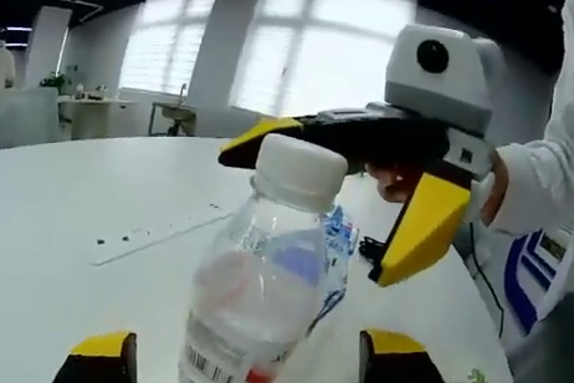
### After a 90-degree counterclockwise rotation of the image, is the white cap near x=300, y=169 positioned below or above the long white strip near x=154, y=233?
above

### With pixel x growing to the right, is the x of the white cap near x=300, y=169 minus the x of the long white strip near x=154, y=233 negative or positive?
positive

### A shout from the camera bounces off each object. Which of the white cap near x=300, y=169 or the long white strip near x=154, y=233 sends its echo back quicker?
the white cap

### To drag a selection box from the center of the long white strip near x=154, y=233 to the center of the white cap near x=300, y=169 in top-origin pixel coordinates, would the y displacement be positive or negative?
negative

